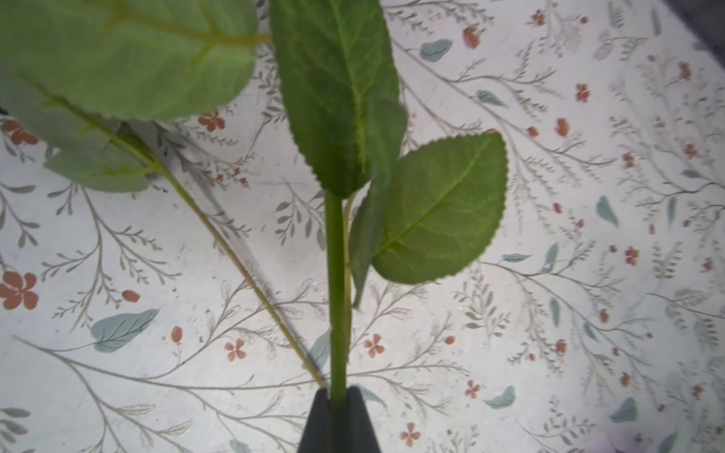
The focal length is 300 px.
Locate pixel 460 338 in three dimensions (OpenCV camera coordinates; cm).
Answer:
(6.9, 7.6, 22.5)

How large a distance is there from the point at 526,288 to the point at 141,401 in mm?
267

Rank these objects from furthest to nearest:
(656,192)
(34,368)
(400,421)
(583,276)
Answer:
(656,192) → (583,276) → (400,421) → (34,368)

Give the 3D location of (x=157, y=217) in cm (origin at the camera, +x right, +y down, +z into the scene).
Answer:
(-11.5, -0.5, 16.0)

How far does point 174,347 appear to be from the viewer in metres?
0.159

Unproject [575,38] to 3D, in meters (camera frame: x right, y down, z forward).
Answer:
(0.184, -0.154, 0.286)

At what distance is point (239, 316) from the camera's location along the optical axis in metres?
0.172

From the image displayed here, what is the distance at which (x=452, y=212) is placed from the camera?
8.0 cm

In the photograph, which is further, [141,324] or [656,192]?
[656,192]

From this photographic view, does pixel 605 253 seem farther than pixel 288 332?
Yes

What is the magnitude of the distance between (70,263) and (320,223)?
5.32 inches

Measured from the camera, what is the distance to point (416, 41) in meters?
0.228

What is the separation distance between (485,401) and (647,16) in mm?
371

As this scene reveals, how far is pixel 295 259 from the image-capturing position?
186mm

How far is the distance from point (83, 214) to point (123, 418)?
103 millimetres

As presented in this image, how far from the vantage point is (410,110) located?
223 millimetres

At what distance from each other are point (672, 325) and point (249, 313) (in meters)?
0.379

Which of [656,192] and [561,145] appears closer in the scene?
[561,145]

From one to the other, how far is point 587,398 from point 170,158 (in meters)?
0.352

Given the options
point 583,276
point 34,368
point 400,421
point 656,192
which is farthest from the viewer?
point 656,192

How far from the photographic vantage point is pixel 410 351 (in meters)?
0.210

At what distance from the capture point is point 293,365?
0.596 feet

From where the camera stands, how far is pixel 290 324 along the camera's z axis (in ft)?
0.599
